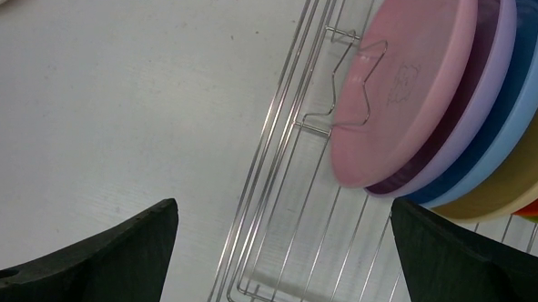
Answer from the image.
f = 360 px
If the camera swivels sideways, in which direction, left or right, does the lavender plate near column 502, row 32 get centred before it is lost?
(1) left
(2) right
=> 2
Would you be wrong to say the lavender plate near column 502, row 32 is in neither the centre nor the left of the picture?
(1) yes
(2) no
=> 2
